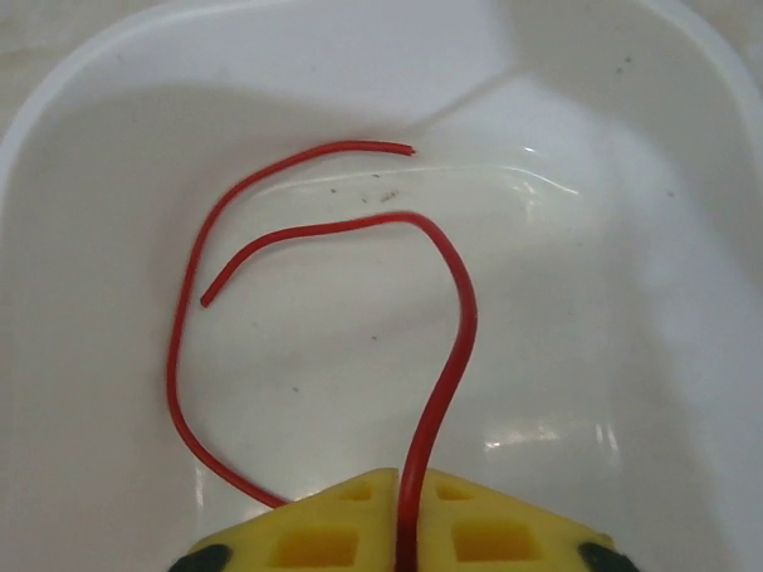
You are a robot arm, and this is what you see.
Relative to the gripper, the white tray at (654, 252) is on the right.
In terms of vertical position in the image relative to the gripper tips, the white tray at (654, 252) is further up.
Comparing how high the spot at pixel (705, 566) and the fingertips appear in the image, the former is lower.
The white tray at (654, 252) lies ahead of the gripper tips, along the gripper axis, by 2.2 inches.
